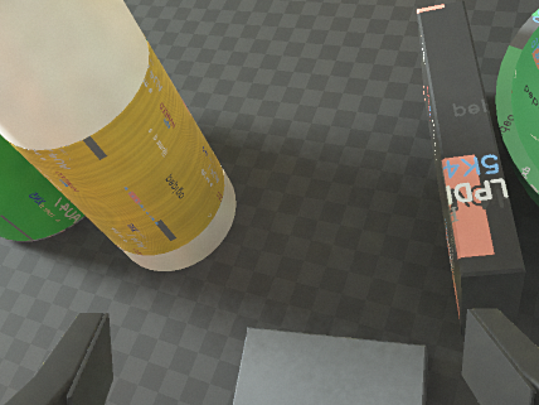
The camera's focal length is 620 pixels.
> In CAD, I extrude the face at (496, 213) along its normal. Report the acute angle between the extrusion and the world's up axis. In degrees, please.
0
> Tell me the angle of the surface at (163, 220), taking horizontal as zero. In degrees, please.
90
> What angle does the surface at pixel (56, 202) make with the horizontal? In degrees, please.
90
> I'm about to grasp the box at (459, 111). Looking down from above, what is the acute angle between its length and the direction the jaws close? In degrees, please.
87
